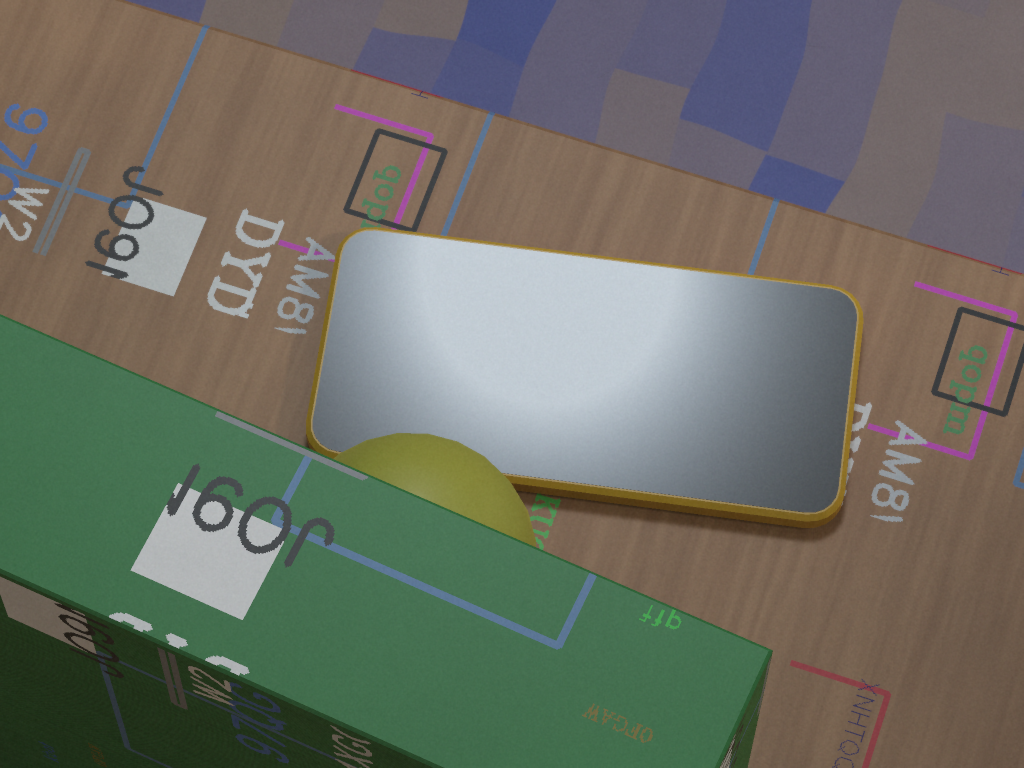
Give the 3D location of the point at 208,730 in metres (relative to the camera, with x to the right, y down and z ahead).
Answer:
(-0.071, 0.082, 0.827)

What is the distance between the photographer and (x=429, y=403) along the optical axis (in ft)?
3.255

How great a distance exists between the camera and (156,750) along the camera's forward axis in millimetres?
865

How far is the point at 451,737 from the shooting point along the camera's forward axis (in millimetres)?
774

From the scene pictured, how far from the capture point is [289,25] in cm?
206.9

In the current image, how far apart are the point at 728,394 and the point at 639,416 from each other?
0.086 ft

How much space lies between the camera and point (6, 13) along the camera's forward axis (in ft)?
3.453

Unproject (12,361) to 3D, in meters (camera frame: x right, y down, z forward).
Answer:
(-0.115, -0.005, 0.811)

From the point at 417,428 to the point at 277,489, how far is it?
19.3 centimetres

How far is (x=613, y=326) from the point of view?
1002 millimetres

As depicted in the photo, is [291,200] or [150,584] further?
[291,200]

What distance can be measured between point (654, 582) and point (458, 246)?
4.51 inches

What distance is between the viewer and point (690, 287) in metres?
1.007

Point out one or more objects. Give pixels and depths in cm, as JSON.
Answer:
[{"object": "phone", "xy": [595, 373], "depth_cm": 99.6}]

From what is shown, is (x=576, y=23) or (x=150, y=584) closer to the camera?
(x=150, y=584)

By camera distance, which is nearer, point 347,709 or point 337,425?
point 347,709

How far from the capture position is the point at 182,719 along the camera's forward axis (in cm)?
82.9

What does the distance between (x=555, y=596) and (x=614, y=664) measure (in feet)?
0.068
